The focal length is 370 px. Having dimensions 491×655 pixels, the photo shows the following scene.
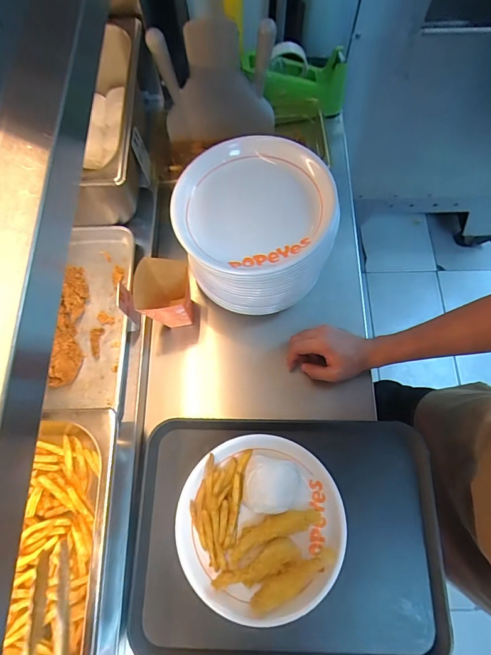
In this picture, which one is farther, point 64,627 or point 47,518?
point 47,518

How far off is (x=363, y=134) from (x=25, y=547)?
1.168 metres

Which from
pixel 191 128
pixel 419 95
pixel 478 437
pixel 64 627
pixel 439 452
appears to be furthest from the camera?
pixel 419 95

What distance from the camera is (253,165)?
0.542m

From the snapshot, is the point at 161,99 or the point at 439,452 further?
the point at 161,99

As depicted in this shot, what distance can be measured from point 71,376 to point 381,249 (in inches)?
52.48

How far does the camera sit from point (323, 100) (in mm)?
769

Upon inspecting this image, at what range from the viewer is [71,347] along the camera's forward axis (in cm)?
53.8

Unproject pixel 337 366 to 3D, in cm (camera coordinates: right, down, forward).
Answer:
(13.3, 5.6, 53.7)

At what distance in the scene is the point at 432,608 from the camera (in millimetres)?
479

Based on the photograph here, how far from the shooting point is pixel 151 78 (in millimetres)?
676

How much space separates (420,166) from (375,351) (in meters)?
0.911

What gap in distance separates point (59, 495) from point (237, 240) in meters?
0.474

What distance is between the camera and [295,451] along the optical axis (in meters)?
0.530

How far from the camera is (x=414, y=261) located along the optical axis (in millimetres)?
1541

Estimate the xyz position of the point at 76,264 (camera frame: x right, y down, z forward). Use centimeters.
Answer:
(-27.9, -10.4, 61.2)

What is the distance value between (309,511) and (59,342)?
0.421 m

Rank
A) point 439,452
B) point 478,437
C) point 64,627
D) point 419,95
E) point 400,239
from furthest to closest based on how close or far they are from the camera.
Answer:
point 400,239
point 419,95
point 439,452
point 478,437
point 64,627

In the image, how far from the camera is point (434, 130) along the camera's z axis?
1085mm

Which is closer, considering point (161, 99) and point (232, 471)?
point (232, 471)

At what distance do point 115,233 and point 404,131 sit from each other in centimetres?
92.3

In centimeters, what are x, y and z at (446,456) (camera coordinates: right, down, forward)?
(33.4, 21.4, 61.4)

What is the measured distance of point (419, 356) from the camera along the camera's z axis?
0.520 meters
